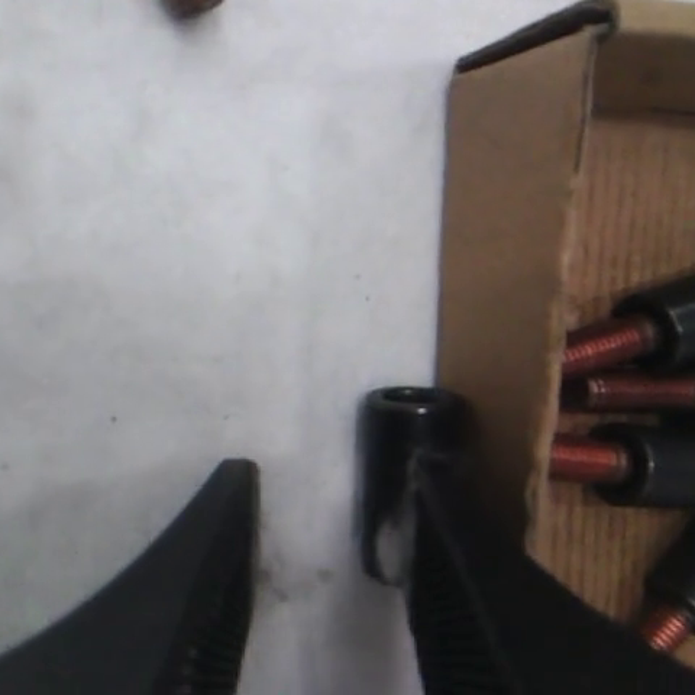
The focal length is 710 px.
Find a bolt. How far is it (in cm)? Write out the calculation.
Pixel: (675, 322)
Edge pixels: (670, 283), (692, 360)
Size in the image = sqrt((692 - 670)**2 + (360 - 283)**2) = 80 px
True size ~ 1.6 cm
Distance from the camera = focal length * true size / size in the image = 710 * 1.6 / 80 = 14.2 cm
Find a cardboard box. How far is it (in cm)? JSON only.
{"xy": [623, 152], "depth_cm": 15.3}
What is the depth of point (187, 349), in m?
0.121
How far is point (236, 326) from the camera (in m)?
0.124
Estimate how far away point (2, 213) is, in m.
0.108
